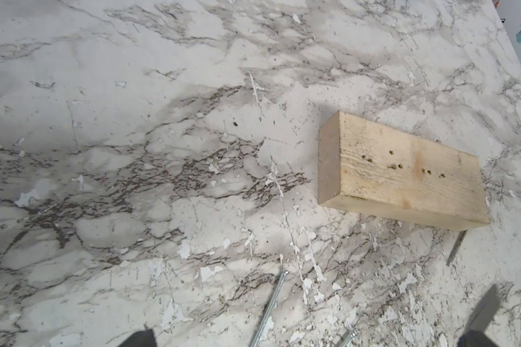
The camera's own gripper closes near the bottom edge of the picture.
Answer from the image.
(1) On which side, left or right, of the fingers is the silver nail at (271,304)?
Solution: left
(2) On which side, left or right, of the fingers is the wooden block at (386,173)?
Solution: right
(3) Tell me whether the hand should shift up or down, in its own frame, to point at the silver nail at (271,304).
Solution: down
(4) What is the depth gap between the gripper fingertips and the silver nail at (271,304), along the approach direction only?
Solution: 110 millimetres
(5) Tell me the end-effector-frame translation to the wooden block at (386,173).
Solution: right by 81 millimetres / down by 47 millimetres / forward by 197 millimetres
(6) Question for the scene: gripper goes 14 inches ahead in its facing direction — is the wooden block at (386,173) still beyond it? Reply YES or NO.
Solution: NO
